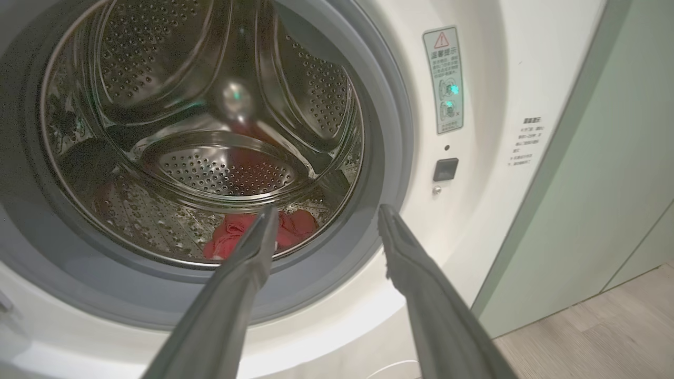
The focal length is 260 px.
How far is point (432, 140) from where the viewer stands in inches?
8.90

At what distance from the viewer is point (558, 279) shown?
438mm

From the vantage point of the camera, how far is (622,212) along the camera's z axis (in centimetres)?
38.1

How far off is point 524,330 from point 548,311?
13.2 centimetres

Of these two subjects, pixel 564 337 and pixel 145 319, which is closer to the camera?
pixel 145 319

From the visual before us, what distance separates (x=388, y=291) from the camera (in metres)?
0.320

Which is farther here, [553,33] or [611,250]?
[611,250]

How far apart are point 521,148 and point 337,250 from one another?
20.9cm

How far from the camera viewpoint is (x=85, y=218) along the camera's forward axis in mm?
248

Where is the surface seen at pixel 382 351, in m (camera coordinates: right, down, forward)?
(0.070, 0.252, 0.379)

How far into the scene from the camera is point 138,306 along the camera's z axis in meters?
0.245

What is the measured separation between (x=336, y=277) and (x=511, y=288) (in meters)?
0.299

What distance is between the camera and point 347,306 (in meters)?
0.326

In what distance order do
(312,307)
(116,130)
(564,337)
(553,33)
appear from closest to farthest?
(553,33), (312,307), (116,130), (564,337)

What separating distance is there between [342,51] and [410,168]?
119 millimetres

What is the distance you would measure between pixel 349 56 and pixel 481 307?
0.432m

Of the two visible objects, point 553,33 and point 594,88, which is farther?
point 594,88

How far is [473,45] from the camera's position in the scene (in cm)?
18.6

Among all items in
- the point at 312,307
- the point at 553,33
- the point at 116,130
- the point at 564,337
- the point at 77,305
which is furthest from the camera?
the point at 564,337

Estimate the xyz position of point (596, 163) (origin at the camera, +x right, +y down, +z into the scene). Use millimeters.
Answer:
(305, -22, 289)

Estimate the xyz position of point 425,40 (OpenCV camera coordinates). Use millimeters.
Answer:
(63, -99, 180)

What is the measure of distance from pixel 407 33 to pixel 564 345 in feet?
2.615

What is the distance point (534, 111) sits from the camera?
214 millimetres
